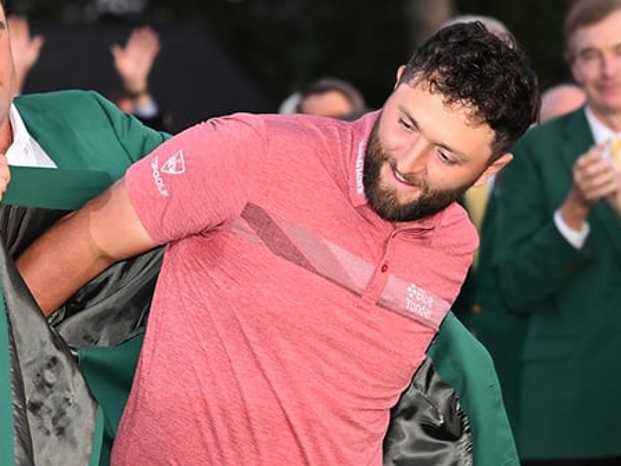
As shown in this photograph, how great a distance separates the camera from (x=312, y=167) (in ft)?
11.9

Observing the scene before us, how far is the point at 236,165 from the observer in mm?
3566

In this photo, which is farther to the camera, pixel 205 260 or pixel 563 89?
pixel 563 89

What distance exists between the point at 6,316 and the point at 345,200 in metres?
0.75

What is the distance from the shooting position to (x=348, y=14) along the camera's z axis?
1100 inches

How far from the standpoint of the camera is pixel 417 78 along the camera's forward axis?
11.7 ft

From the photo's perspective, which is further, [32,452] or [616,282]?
[616,282]

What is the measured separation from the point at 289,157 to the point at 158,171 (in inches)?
10.8

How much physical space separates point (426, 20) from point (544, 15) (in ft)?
15.1

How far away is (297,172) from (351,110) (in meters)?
4.98

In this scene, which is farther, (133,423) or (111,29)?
(111,29)

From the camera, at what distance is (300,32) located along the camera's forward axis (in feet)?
133

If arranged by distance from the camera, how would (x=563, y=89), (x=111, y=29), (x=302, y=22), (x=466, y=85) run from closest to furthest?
1. (x=466, y=85)
2. (x=563, y=89)
3. (x=111, y=29)
4. (x=302, y=22)

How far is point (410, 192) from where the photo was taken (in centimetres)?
356

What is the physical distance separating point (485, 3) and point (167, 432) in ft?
79.4

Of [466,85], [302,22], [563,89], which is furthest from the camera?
[302,22]

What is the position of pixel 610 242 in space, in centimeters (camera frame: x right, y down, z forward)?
(114, 3, 673)

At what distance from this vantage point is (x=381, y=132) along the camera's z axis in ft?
11.7

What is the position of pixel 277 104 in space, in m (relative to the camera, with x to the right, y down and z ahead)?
(-0.68, -2.69, 36.85)

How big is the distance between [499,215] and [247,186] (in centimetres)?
340

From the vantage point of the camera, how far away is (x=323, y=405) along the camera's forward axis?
3665mm

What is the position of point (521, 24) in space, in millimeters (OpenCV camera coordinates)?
(3190, -3155, 26747)

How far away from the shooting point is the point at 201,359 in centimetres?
363
